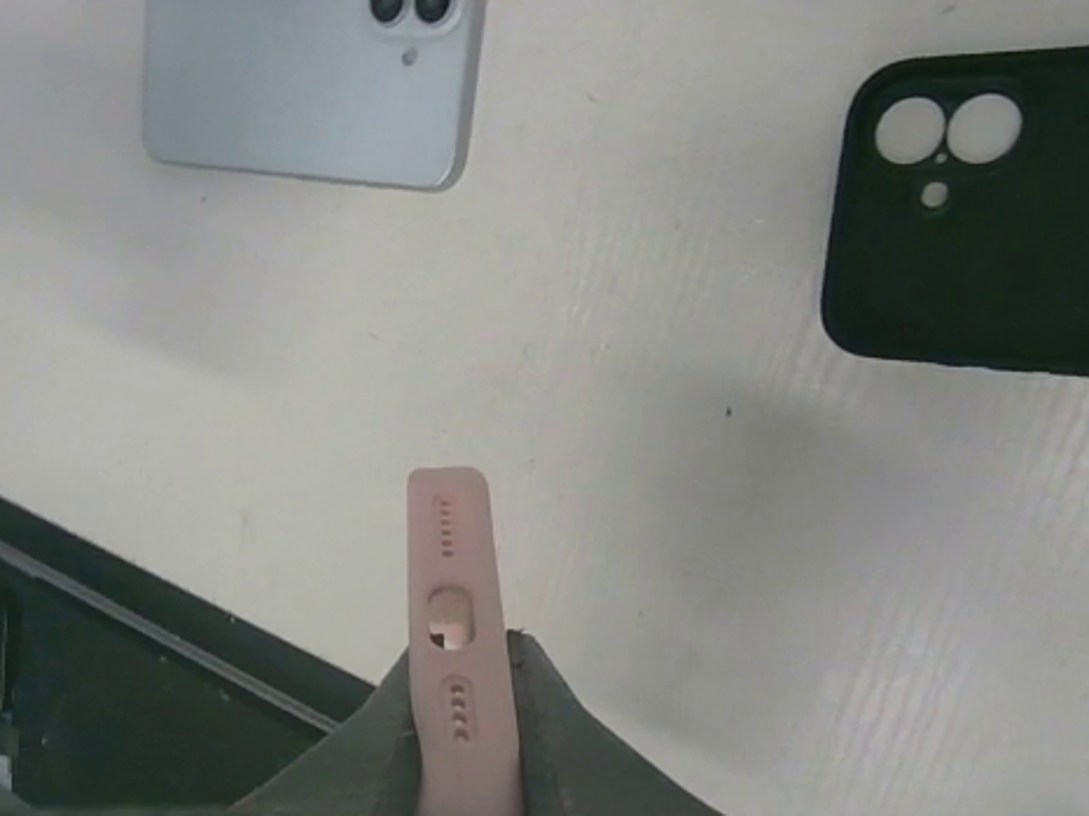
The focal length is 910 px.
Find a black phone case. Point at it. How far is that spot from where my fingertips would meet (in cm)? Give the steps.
Where the fingertips would meet: at (473, 650), depth ≈ 14.9 cm
Black phone case: at (1073, 256), depth ≈ 22.5 cm
Forward = object depth - fingertip depth = 22.5 - 14.9 = 7.6 cm
Right of the fingertips ≈ 14.9 cm
Down from the fingertips ≈ -8.9 cm
Total distance = sqrt(forward^2 + right^2 + down^2) = sqrt(7.6^2 + 14.9^2 + (-8.9)^2) = 18.9 cm
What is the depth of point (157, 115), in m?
0.357
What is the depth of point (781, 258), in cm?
26.2
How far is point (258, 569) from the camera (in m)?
0.384
